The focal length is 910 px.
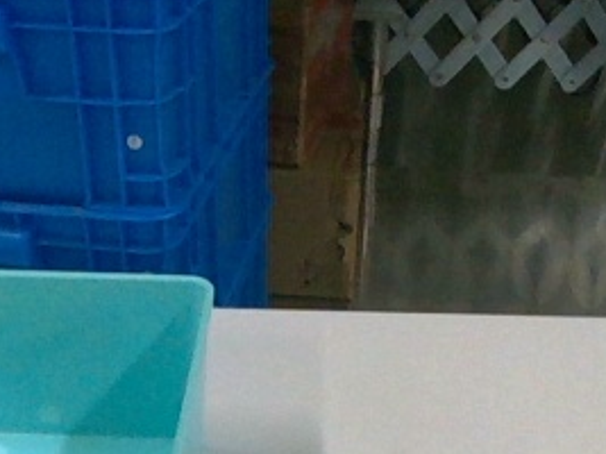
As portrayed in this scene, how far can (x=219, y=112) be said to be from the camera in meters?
0.766

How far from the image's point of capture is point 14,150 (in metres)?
0.655

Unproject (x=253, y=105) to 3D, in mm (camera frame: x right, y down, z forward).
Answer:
(-49, -116, 904)

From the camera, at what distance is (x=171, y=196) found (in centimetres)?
66.2

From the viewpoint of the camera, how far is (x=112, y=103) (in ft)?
2.062

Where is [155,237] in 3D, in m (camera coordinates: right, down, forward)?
(-0.107, 0.009, 0.664)

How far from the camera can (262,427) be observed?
0.514 meters

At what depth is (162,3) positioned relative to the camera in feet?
1.982

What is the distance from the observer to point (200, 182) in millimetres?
711

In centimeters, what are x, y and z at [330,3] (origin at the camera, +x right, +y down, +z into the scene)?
(3.2, -26.7, 113.2)

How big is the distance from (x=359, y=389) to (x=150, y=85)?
0.814 ft

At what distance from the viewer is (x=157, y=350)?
1.552ft

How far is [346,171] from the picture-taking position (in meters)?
1.101
